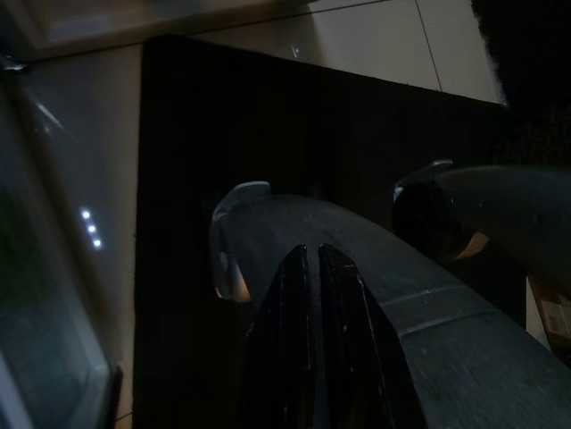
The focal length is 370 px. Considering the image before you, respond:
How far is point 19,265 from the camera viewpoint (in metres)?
0.395

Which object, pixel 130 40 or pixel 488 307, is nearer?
pixel 488 307

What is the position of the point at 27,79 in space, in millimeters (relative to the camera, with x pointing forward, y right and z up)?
(483, -348, 177)

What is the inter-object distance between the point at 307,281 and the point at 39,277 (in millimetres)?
456

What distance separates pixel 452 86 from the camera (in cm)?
82.9

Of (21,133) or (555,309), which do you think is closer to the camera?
(21,133)

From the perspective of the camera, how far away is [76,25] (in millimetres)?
503

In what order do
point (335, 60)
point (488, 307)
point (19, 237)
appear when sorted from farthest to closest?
point (335, 60) → point (19, 237) → point (488, 307)

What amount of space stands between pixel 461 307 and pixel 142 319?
1.706ft

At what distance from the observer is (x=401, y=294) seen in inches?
5.30

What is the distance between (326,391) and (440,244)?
0.293 metres

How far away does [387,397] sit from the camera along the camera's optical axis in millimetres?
63

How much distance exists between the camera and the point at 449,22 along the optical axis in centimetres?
85.2

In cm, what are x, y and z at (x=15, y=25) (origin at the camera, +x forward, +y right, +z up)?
(47.1, -35.2, 24.2)

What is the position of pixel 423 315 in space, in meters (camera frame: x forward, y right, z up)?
(0.125, 0.046, -0.035)

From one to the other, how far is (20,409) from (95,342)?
21.0cm

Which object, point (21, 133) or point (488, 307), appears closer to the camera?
point (488, 307)

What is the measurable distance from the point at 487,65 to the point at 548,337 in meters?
0.669

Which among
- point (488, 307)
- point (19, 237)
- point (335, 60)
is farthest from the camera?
point (335, 60)

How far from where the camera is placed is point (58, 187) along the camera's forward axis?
0.497 m

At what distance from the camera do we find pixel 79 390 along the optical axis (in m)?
0.427

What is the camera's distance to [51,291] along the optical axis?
44.6cm
